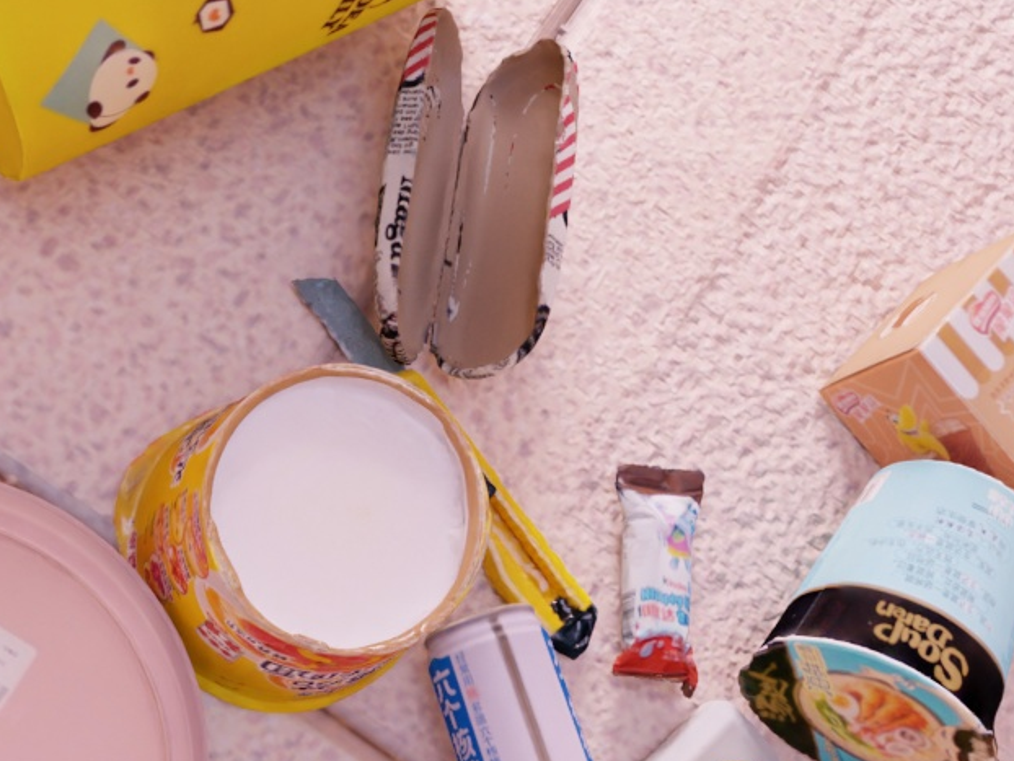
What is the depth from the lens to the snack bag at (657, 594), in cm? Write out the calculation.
Edges: (660, 466), (653, 678)
True span across the line of sight ≈ 9.4 cm
Span in the image = √((660 − 653)² + (678 − 466)²) = 212 px
Focal length ≈ 1500 px
Depth = focal length × true span ÷ span in the image = 1500 × 9.4 ÷ 212 = 66.5 cm
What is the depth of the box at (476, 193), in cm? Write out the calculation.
Edges: (539, 38), (474, 379)
True span across the line of sight ≈ 15.0 cm
Span in the image = √((539 − 474)² + (379 − 38)²) = 347 px
Depth = focal length × true span ÷ span in the image = 1500 × 15.0 ÷ 347 = 64.8 cm
